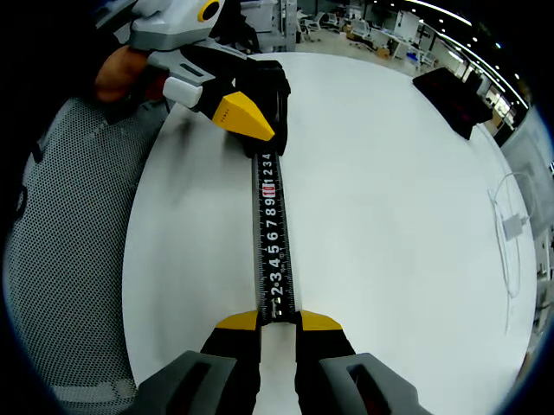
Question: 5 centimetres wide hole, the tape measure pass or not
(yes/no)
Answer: yes

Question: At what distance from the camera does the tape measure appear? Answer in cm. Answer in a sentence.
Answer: It's about 11.7 centimetres away.

